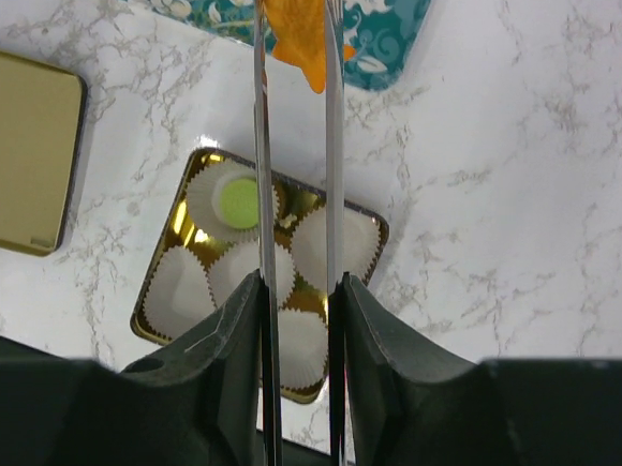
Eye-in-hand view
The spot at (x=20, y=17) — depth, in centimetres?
37.1
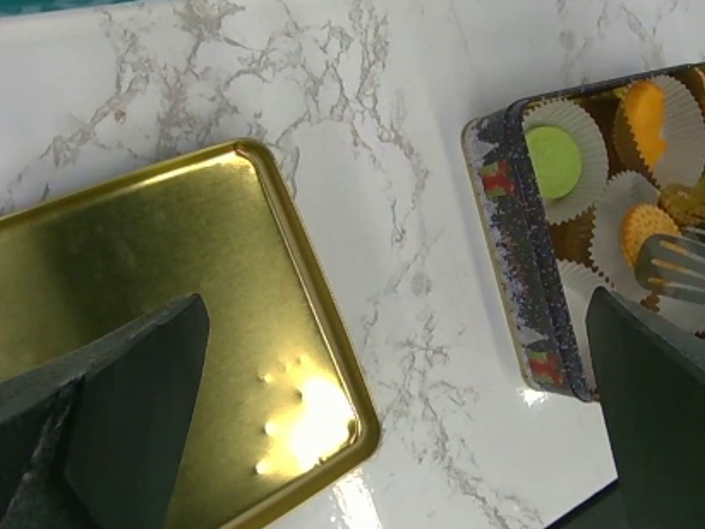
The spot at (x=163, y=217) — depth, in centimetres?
32.1
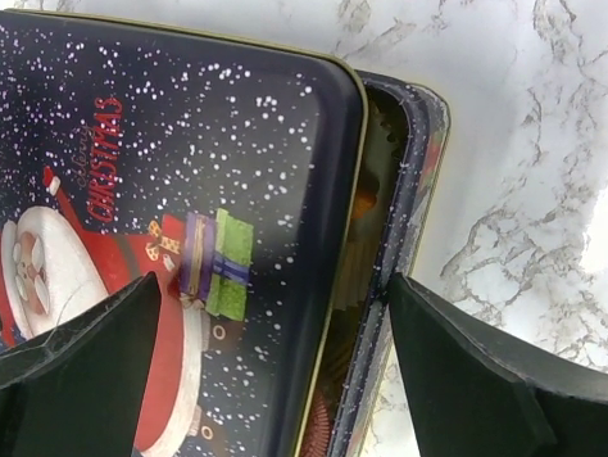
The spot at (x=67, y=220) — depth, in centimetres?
17.4
